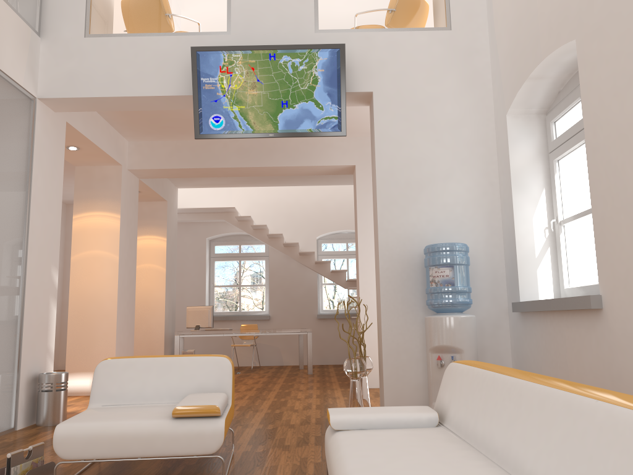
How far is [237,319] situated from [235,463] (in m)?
7.71

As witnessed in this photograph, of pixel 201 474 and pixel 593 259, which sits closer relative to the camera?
pixel 201 474

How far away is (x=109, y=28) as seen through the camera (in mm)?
5269

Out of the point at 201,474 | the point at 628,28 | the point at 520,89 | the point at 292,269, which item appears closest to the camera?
the point at 628,28

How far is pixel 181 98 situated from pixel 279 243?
573 cm

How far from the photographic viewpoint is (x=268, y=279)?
11.6m

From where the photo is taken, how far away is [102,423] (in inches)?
118

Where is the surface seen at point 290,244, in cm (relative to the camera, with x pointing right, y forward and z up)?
(-49, 1037, -13)

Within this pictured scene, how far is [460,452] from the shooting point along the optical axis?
6.91ft

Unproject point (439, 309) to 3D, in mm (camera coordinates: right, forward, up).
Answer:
(1006, 4472, -587)

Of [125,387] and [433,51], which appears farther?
[433,51]

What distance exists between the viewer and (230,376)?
3.66m

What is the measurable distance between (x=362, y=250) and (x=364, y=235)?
0.67 feet

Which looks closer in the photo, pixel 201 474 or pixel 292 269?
pixel 201 474

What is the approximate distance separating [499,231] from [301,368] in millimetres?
6029

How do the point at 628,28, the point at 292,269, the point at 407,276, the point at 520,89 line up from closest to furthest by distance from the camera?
the point at 628,28 → the point at 520,89 → the point at 407,276 → the point at 292,269

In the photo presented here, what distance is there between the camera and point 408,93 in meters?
5.13

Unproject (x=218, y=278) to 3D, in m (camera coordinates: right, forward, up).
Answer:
(-2.39, 13.39, -1.00)

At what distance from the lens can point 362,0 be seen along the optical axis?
17.4ft

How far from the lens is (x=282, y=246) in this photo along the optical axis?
10.7 meters

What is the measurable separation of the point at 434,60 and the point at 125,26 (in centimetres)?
297

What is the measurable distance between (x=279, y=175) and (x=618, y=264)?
555 cm

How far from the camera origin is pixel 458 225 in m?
4.94
